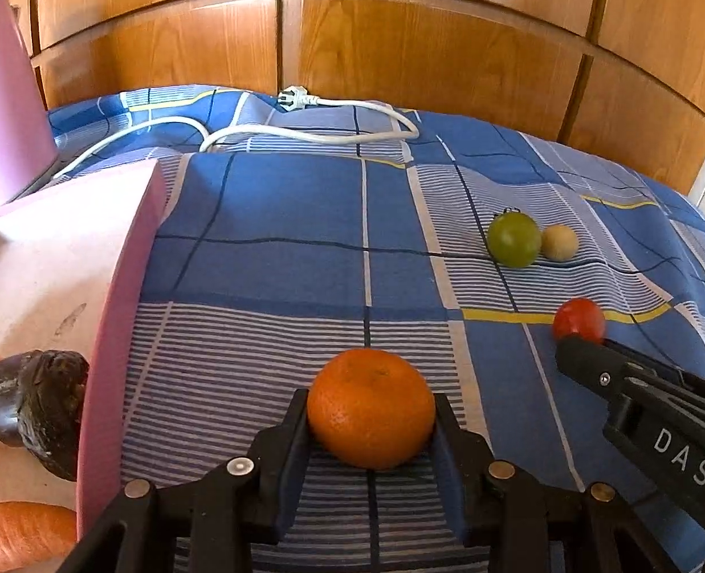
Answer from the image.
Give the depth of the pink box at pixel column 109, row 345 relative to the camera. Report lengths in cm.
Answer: The depth of the pink box at pixel column 109, row 345 is 10.5 centimeters.
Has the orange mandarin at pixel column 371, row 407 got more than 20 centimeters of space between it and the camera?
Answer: No.
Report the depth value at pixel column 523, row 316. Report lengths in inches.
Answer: Measured from the camera, pixel column 523, row 316 is 6.5 inches away.
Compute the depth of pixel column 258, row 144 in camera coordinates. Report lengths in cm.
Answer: In this image, the depth of pixel column 258, row 144 is roughly 25.7 centimeters.
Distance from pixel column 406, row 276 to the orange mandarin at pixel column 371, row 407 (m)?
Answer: Measured in 3D, the distance from the orange mandarin at pixel column 371, row 407 to pixel column 406, row 276 is 0.097 meters.
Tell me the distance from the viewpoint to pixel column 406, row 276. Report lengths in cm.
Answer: Pixel column 406, row 276 lies at roughly 17.9 centimeters from the camera.
